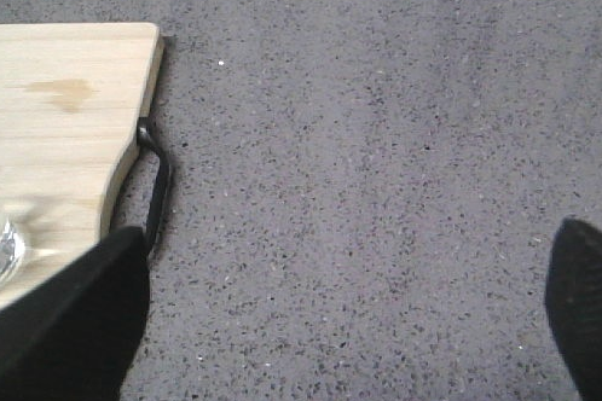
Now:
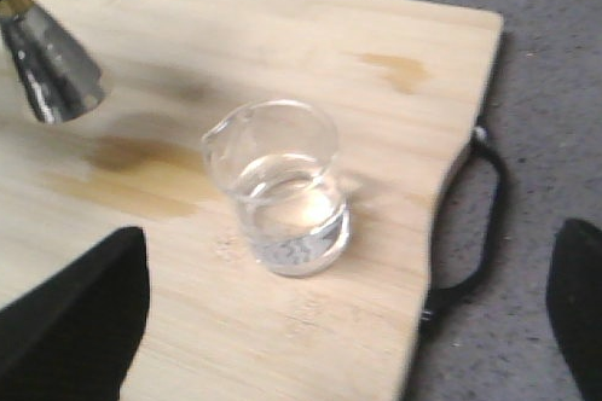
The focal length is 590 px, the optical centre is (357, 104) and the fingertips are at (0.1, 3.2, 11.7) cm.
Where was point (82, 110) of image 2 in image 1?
out of view
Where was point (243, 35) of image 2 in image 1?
out of view
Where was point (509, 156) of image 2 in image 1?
[175, 143]
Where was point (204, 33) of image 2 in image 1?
out of view
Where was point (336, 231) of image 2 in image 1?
[10, 251]
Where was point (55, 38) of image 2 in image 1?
out of view
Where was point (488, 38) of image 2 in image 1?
[147, 46]
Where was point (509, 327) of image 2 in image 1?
[175, 279]
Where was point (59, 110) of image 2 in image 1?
out of view
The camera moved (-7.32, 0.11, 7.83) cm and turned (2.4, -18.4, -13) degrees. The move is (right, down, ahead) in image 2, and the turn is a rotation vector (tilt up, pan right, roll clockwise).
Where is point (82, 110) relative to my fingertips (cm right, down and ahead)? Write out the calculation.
Same point in image 1: out of view, so can't triangulate
Estimated depth ≈ 26.0 cm
Right of the camera = (x - centre x) * depth / focal length = (82 - 357) * 26.0 / 590 = -12.1 cm
Down from the camera = (y - centre y) * depth / focal length = (110 - 104) * 26.0 / 590 = 0.3 cm
Offset = (right, down, depth) - fingertips = (-12.1, 0.3, 26.0) - (0.1, 3.2, 11.7) = (-12.2, -2.9, 14.3) cm
Is that point where the fingertips would close? no
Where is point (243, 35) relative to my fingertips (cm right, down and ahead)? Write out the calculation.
Same point in image 1: out of view, so can't triangulate
Estimated depth ≈ 35.3 cm
Right of the camera = (x - centre x) * depth / focal length = (243 - 357) * 35.3 / 590 = -6.8 cm
Down from the camera = (y - centre y) * depth / focal length = (35 - 104) * 35.3 / 590 = -4.1 cm
Offset = (right, down, depth) - fingertips = (-6.8, -4.1, 35.3) - (0.1, 3.2, 11.7) = (-6.9, -7.3, 23.6) cm
Is that point where the fingertips would close? no
